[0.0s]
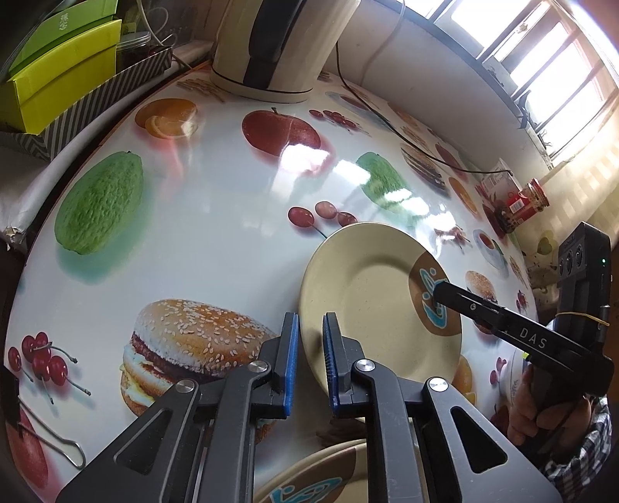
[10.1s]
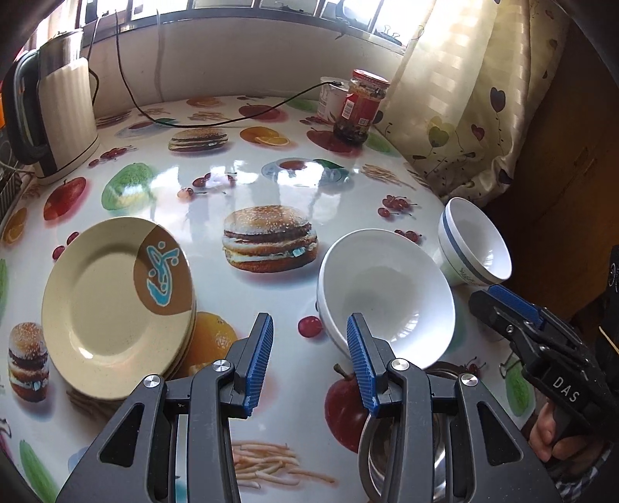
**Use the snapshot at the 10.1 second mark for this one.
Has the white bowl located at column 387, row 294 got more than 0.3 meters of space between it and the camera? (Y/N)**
N

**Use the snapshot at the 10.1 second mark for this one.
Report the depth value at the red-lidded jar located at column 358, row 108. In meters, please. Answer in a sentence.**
It's 0.330 meters away.

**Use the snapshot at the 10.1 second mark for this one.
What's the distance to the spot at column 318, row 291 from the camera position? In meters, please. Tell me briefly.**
Roughly 0.141 meters from the viewpoint.

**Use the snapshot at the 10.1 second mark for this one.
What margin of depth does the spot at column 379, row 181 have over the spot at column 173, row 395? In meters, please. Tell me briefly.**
Approximately 0.275 meters.

